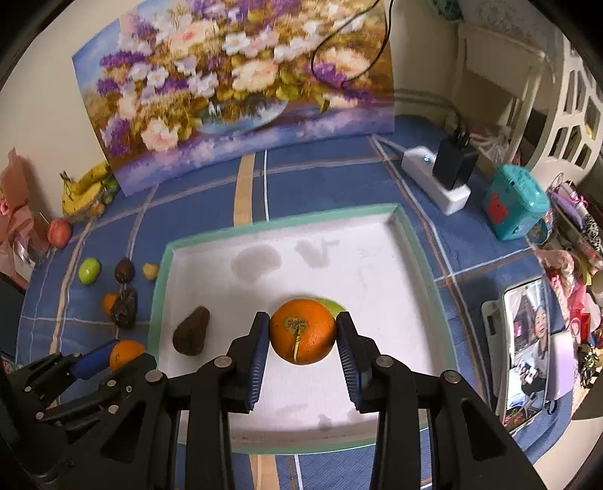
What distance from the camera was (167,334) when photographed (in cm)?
22.4

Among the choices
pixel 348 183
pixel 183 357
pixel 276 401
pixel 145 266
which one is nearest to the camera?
pixel 276 401

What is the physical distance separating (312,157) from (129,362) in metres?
0.37

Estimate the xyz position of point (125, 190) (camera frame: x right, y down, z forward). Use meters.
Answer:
(-0.390, -0.152, 0.389)

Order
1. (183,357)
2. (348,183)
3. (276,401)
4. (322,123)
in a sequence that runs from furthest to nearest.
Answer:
(322,123), (348,183), (183,357), (276,401)

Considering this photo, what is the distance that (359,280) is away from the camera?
0.23 metres

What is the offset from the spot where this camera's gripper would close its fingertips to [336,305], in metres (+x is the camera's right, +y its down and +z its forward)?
(0.030, 0.004, 0.067)

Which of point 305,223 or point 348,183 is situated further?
point 348,183

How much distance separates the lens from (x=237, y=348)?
0.09m

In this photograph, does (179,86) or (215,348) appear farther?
(179,86)

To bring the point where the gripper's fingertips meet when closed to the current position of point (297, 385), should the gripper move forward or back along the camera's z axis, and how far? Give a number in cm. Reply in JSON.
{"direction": "forward", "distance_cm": 6.0}

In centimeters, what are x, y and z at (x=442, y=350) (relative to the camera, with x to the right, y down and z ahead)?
(13.2, 8.6, 17.4)

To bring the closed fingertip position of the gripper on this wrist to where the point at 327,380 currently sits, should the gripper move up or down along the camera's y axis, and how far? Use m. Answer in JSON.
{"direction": "down", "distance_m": 0.074}

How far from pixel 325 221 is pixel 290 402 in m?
0.19

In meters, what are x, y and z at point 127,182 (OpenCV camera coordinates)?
(-0.376, -0.165, 0.377)

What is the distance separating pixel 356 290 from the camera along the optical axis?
0.23 m

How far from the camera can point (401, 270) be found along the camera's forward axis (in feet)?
0.77

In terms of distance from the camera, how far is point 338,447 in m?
0.13

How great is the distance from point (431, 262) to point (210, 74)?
0.43 meters

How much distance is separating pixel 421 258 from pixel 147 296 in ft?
1.11

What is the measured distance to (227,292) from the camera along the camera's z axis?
9.75 inches

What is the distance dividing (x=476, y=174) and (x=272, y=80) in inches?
15.29

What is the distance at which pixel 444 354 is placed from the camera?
0.17 m

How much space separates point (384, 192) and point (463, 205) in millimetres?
121

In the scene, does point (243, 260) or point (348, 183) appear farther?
point (348, 183)

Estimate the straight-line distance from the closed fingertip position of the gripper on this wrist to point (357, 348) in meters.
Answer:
0.05

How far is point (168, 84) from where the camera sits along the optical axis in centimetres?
26.2
